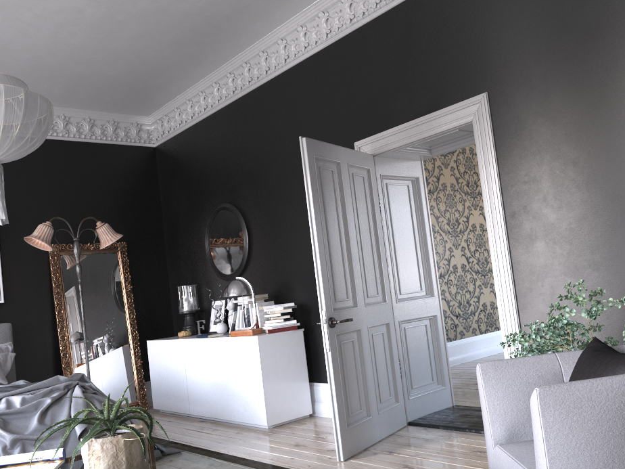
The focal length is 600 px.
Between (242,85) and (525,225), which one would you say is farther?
(242,85)

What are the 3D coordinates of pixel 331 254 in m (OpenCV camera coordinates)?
(0.15, 0.15, 4.53)

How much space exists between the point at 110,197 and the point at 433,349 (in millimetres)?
4745

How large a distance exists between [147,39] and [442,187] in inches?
184

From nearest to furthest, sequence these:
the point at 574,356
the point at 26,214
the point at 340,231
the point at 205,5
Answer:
the point at 574,356, the point at 340,231, the point at 205,5, the point at 26,214

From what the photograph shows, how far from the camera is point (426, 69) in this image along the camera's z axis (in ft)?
16.0

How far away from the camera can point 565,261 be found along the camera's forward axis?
4011 millimetres

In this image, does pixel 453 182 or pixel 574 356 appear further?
pixel 453 182

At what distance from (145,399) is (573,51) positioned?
6.25 metres

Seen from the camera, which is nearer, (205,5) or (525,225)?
(525,225)

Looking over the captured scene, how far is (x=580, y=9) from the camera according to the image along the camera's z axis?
12.9ft

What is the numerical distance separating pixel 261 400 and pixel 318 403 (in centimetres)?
65

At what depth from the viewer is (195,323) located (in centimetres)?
748

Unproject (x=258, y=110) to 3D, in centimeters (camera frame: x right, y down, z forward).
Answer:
(-59, -135, 660)

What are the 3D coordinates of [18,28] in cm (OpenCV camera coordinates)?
(-266, -186, 550)

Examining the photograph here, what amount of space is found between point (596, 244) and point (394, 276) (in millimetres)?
1868

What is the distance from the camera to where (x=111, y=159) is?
804cm

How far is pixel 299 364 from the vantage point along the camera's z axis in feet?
19.3

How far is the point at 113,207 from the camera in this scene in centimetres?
796

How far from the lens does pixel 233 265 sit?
7004 mm

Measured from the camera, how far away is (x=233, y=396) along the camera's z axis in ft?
19.5

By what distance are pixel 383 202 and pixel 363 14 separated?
1654 mm

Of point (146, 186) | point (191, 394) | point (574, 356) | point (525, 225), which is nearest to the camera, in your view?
point (574, 356)
